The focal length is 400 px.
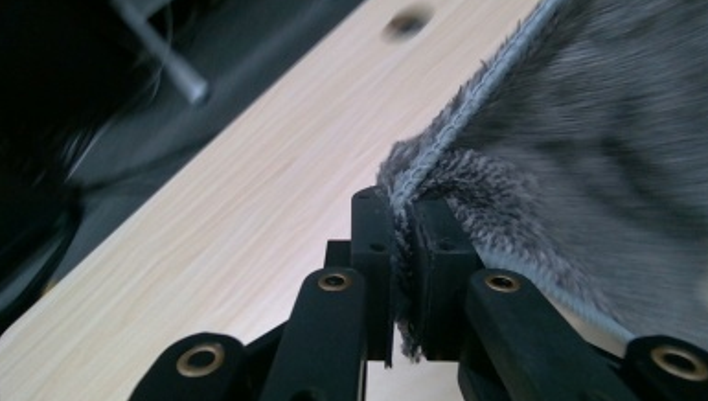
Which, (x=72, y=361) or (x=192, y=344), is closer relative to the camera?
(x=192, y=344)

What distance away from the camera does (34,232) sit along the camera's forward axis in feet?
4.629

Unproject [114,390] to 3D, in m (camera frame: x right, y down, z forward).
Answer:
(-0.194, 0.155, 0.325)

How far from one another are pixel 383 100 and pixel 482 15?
0.151 metres

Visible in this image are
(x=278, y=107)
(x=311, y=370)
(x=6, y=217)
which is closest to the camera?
(x=311, y=370)

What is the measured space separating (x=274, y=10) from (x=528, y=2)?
1700mm

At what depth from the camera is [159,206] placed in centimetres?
42.8

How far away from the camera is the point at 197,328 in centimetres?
33.1

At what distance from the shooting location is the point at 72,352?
35.9 centimetres

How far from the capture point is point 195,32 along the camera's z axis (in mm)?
2008

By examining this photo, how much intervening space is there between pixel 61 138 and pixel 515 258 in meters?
1.979

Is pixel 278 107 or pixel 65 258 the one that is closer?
pixel 278 107

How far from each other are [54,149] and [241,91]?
2.674ft

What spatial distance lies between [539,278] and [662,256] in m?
0.105

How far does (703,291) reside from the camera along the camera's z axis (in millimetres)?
219

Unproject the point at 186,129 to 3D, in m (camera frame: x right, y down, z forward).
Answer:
(-0.666, -0.282, 1.598)

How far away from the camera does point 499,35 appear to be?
406mm

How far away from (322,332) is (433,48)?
1.379ft

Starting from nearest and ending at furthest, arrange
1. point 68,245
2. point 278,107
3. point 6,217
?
point 278,107 < point 6,217 < point 68,245

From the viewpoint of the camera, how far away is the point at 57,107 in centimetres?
160.9

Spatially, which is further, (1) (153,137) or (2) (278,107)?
(1) (153,137)

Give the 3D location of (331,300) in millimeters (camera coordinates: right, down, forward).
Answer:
(-4, 17, 67)

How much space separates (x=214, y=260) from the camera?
0.365m
